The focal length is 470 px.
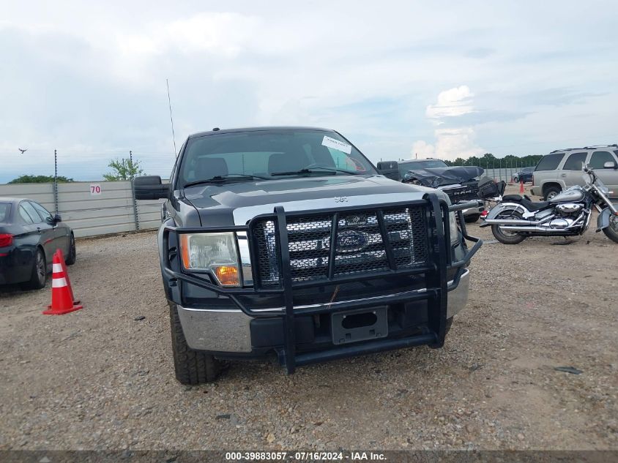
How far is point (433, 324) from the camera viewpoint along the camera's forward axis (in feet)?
8.96

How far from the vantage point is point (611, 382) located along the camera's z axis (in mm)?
2924

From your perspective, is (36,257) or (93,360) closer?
(93,360)

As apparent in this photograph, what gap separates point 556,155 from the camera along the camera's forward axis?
14.4 meters

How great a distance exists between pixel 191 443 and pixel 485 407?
5.46 feet

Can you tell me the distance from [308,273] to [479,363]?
160 cm

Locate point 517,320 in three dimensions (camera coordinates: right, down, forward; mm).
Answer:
(1855, 789, 4214)

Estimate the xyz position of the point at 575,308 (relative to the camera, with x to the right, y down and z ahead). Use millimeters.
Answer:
(2509, 725, 4459)

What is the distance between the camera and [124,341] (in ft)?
13.6

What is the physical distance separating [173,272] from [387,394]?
4.94ft

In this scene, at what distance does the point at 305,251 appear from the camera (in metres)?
2.55

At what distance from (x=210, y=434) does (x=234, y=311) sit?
0.70m

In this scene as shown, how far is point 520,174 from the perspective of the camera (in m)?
35.0

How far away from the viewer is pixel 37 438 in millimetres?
2624

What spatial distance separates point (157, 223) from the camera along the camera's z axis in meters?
16.2

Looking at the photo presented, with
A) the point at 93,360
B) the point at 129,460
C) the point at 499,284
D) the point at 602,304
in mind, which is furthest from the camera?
the point at 499,284

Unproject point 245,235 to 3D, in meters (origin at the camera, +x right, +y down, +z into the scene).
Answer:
(-0.34, 0.02, 2.53)

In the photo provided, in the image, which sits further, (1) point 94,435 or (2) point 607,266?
(2) point 607,266

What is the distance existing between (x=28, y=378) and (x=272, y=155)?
2510mm

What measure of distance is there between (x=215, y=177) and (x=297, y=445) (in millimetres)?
2109

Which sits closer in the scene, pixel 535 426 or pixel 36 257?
pixel 535 426

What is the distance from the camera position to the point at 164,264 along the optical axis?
108 inches

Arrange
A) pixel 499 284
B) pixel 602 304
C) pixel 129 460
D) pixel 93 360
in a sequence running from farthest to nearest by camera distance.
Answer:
pixel 499 284
pixel 602 304
pixel 93 360
pixel 129 460
